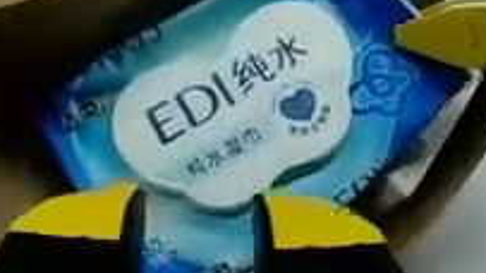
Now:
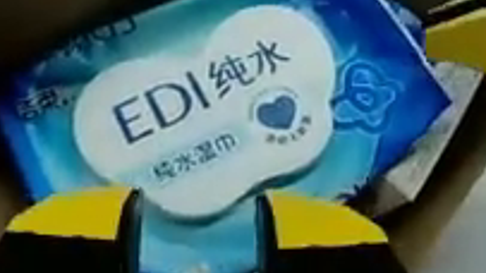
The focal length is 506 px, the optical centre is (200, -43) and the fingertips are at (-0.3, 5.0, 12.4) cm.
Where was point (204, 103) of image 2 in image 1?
[230, 101]
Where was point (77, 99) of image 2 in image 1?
[114, 106]
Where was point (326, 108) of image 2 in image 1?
[345, 96]
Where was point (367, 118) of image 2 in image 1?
[383, 103]
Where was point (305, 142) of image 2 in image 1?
[325, 131]
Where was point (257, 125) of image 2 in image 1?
[280, 118]
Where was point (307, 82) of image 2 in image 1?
[325, 73]
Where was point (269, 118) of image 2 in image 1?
[291, 111]
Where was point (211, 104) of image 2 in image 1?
[236, 101]
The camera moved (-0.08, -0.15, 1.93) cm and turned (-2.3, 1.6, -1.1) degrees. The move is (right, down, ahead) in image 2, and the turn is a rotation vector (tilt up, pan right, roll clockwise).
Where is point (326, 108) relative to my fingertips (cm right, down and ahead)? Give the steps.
Same point in image 1: (345, 96)
Lens distortion: too large to triangulate
Depth ≈ 19.3 cm
Right of the camera ≈ 5.1 cm
Down from the camera ≈ 6.1 cm
Offset = (right, down, depth) - fingertips = (5.1, 6.1, 19.3) - (-0.3, 5.0, 12.4) = (5.4, 1.1, 6.9) cm
Between the fingers? no
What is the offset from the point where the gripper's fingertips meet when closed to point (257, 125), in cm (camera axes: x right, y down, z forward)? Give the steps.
Same point in image 1: (280, 118)
Lens distortion: too large to triangulate
Depth ≈ 18.7 cm
Right of the camera ≈ 2.2 cm
Down from the camera ≈ 6.5 cm
Offset = (right, down, depth) - fingertips = (2.2, 6.5, 18.7) - (-0.3, 5.0, 12.4) = (2.5, 1.5, 6.3) cm
Between the fingers? no
